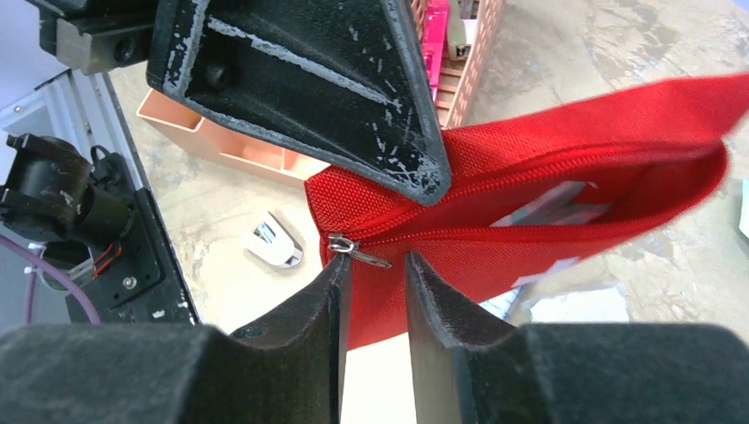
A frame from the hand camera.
### How far into the scene is the red pouch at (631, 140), counting from the camera, in inches?
~4.8in

### So if I just push forward from here, do I pass within 2in of the red pouch? Yes or no?
no

